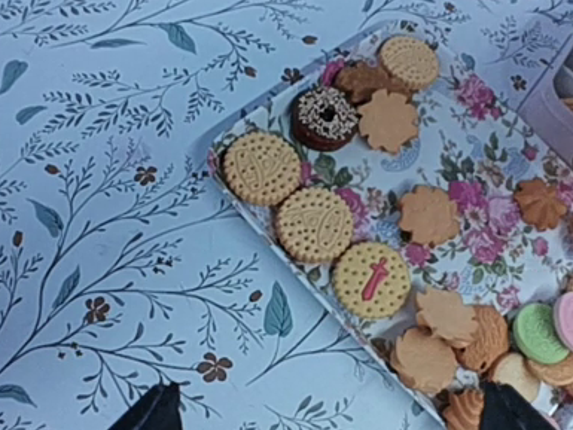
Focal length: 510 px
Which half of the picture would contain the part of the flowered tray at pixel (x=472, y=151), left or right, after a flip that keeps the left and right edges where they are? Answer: Right.
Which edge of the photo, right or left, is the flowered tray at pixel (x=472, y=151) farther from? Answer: Left.
